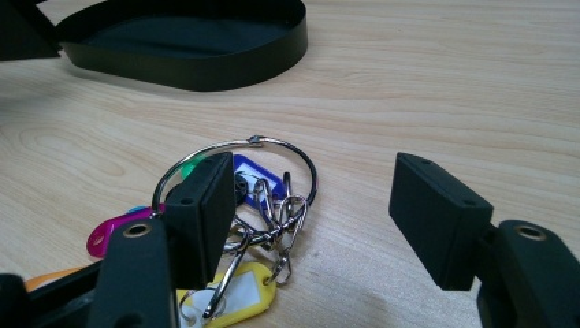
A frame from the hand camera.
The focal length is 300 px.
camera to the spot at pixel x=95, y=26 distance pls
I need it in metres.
0.374m
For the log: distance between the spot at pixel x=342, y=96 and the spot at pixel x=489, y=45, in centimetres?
14.6cm
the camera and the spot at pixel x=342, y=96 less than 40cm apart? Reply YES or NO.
YES
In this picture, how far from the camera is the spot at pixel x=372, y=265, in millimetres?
131mm
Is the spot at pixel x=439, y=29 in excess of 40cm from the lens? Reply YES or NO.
NO
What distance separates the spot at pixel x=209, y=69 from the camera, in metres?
0.233m
